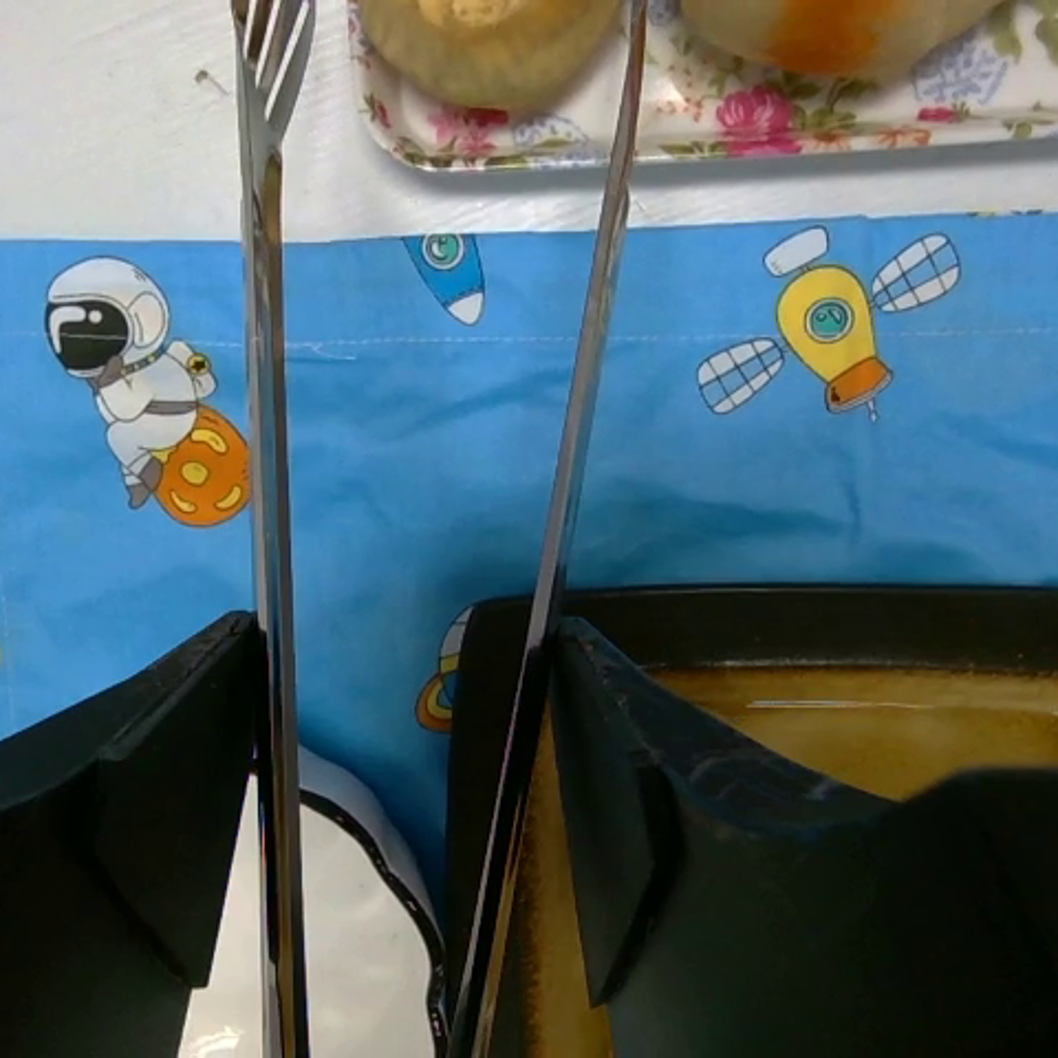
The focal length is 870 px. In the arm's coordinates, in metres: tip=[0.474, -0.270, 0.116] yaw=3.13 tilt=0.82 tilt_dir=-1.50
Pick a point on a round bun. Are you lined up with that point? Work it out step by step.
Round bun: at (474, 54)
Spot straight below the gripper: (450, 574)
Error right in the image ≈ 0.009 m
Error up in the image ≈ 0.123 m
Image right, in the arm's axes = (cos(yaw), sin(yaw)) = (cos(3.13), sin(3.13)) = (-1.000, 0.012)
Image up, in the arm's axes = (-sin(yaw), cos(yaw)) = (-0.012, -1.000)
Move = error right · image right + error up · image up = 0.009 · (-1.000, 0.012) + 0.123 · (-0.012, -1.000) = (-0.010, -0.123) m
Target = tip + move = (0.474, -0.270) + (-0.010, -0.123) = (0.464, -0.393) m
Length of the move = √((-0.010)² + (-0.123)²) = 0.123 m
Lined up (within 0.02 m)? 0.123 ≥ 0.02, so no
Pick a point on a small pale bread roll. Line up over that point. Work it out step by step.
Small pale bread roll: at (836, 38)
Spot straight below the gripper: (450, 574)
Error right in the image ≈ 0.087 m
Error up in the image ≈ 0.122 m
Image right, in the arm's axes = (cos(yaw), sin(yaw)) = (cos(3.13), sin(3.13)) = (-1.000, 0.012)
Image up, in the arm's axes = (-sin(yaw), cos(yaw)) = (-0.012, -1.000)
Move = error right · image right + error up · image up = 0.087 · (-1.000, 0.012) + 0.122 · (-0.012, -1.000) = (-0.088, -0.121) m
Target = tip + move = (0.474, -0.270) + (-0.088, -0.121) = (0.386, -0.391) m
Length of the move = √((-0.088)² + (-0.121)²) = 0.150 m
Already lined up (within 0.02 m)? 0.150 ≥ 0.02, so no
